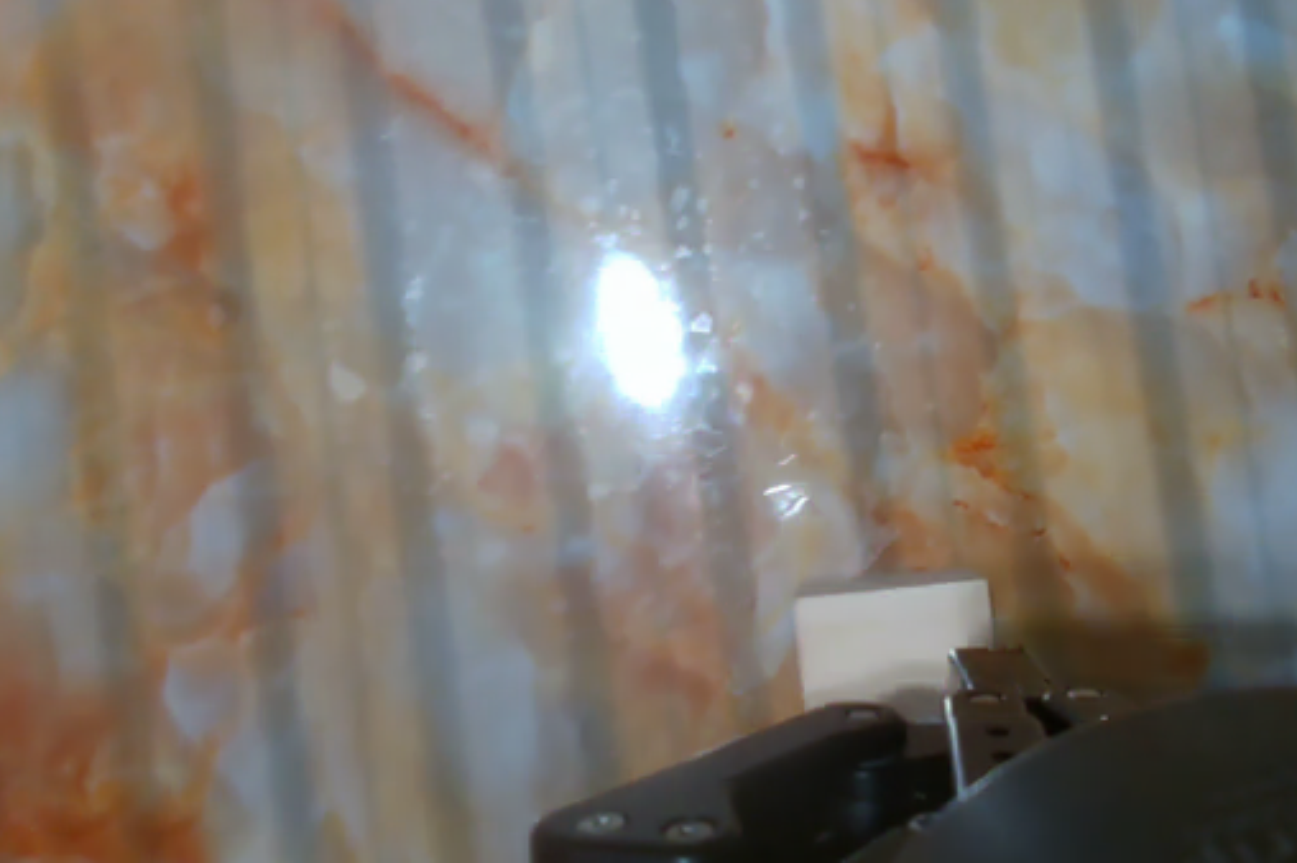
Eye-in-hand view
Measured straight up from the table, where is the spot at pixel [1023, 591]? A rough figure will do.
It's 0 millimeters up.
